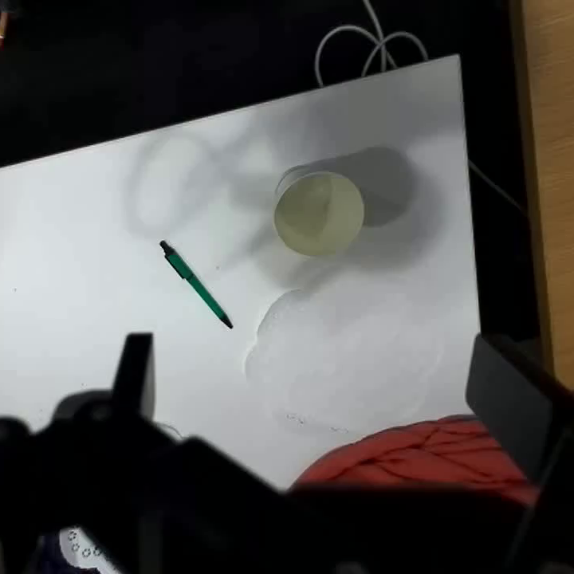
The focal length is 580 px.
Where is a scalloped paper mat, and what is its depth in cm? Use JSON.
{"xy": [347, 359], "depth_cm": 76.3}
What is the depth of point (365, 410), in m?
0.795
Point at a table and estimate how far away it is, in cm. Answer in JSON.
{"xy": [51, 272], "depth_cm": 70.2}
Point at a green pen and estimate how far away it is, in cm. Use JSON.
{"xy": [195, 282], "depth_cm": 70.8}
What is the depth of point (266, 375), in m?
0.768
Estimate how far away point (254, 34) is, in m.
1.258
